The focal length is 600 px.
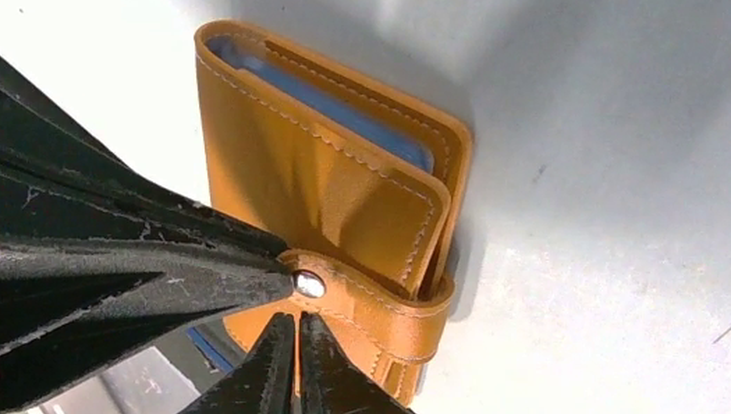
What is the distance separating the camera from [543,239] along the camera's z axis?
0.12 metres

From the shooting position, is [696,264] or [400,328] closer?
[696,264]

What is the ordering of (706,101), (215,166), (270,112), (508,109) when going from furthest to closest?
(215,166) → (270,112) → (508,109) → (706,101)

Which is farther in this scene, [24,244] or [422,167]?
[422,167]

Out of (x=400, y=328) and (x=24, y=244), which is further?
(x=400, y=328)

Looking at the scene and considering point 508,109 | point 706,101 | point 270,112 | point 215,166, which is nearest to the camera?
point 706,101

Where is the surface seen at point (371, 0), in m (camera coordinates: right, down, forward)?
(0.001, -0.041, 0.125)

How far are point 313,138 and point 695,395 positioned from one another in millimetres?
92

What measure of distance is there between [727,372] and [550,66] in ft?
0.21

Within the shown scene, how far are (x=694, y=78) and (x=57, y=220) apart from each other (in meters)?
0.11

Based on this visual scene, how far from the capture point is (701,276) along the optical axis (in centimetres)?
10.8

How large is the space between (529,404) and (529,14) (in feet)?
0.31

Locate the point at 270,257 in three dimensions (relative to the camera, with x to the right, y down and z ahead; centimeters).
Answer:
(-2.4, 1.3, 14.9)

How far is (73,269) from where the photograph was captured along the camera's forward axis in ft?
0.39

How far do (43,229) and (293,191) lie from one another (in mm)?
59

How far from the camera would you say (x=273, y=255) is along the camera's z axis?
5.92 inches

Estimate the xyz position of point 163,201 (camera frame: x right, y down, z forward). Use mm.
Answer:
(-45, -1, 130)

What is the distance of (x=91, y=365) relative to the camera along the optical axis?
0.455ft

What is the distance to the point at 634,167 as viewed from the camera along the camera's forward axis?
0.348 feet

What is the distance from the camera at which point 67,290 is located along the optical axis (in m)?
0.12

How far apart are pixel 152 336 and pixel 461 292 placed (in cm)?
7.8

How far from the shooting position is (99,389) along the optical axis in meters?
0.53

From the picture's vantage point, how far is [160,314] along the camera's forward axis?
142 mm
